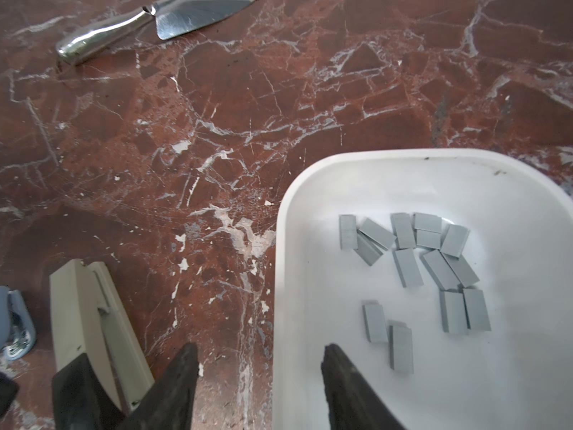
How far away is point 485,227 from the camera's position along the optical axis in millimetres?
197

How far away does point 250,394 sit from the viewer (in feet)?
0.585

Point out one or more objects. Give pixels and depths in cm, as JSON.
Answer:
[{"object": "white tub", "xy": [294, 194], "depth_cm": 15.9}, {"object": "staples", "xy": [409, 268], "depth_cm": 19.9}]

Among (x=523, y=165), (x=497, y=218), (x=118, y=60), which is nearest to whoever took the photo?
(x=523, y=165)

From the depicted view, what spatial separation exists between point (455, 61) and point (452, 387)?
0.930 ft

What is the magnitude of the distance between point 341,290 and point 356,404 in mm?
134

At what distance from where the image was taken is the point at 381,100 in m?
0.264

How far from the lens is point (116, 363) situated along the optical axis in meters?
0.181

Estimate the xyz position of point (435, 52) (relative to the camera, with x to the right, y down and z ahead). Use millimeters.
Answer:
(156, -163, 282)

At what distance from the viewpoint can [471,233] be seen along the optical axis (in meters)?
0.205

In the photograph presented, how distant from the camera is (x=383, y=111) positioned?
0.259 meters

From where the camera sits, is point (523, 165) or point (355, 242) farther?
point (355, 242)

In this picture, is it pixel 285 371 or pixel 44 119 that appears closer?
pixel 285 371

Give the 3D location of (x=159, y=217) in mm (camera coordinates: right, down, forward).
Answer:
(-128, 2, 229)

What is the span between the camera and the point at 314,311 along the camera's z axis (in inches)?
7.61

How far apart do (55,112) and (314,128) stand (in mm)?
337

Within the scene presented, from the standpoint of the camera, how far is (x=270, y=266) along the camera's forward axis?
20.9 cm

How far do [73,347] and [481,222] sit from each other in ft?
0.995
